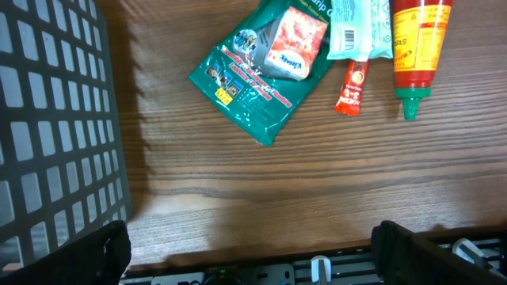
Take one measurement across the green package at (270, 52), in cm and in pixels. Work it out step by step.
True span ≈ 12.5 cm
Opposite edges: (237, 27), (314, 86)
Span in pixels = sqrt((314 - 237)^2 + (86 - 27)^2) = 97 px
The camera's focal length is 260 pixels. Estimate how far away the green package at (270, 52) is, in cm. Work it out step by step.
Distance from the camera = focal length * true span / span in pixels = 260 * 12.5 / 97 = 33.5 cm
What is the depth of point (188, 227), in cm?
37.5
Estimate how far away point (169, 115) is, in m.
0.358
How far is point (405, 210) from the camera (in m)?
0.374
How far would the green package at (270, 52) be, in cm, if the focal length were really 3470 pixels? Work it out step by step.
Distance from the camera = focal length * true span / span in pixels = 3470 * 12.5 / 97 = 447.2 cm
